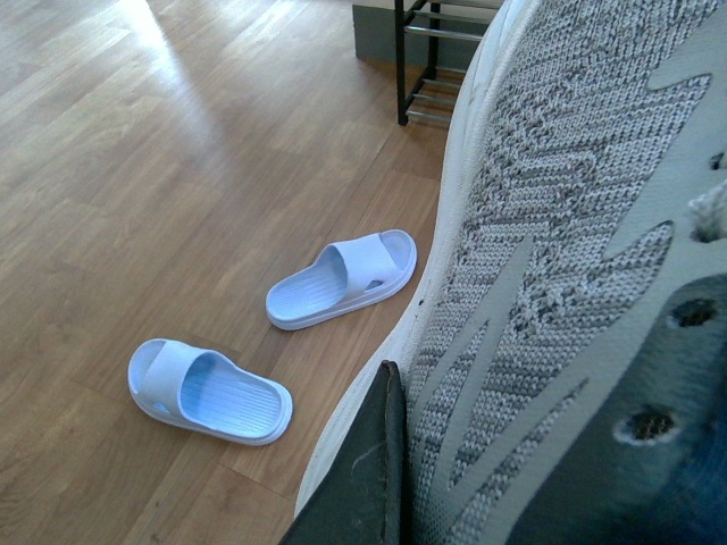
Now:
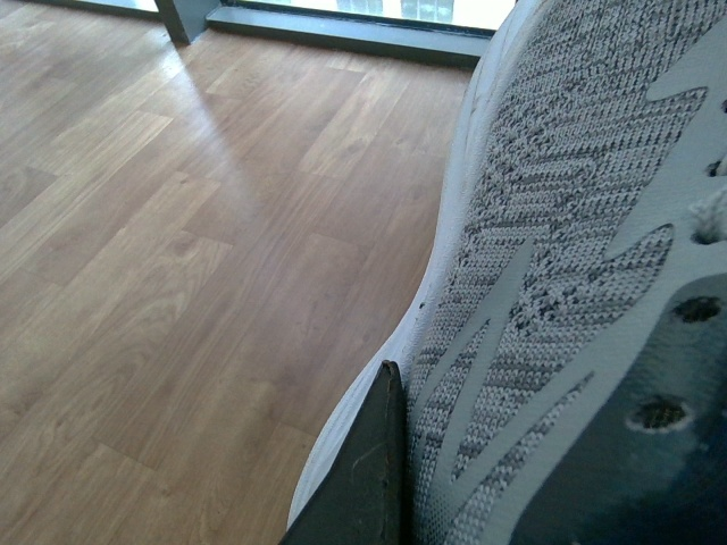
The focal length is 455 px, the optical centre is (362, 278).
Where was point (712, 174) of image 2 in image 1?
on the gripper
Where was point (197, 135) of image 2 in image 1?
[197, 136]
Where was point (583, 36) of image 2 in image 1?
moved
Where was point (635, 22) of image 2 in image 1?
moved
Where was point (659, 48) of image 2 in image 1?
moved
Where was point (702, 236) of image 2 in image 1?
on the gripper
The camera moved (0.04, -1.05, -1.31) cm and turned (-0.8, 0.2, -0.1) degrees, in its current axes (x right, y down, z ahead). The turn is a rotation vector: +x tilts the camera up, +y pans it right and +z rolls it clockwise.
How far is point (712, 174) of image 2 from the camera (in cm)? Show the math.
Same point in image 1: it moves with the camera, so can't triangulate
Estimated depth ≈ 6.7 cm
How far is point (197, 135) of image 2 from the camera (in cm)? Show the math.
Same point in image 1: (197, 136)
Lens distortion: small
Without the rotation = (197, 136) rotated by (0.8, -0.2, 0.1) degrees = (195, 129)
Parallax in y = 129 − 135 = -6 px, too small to triangulate
Estimated depth ≈ 97.2 cm
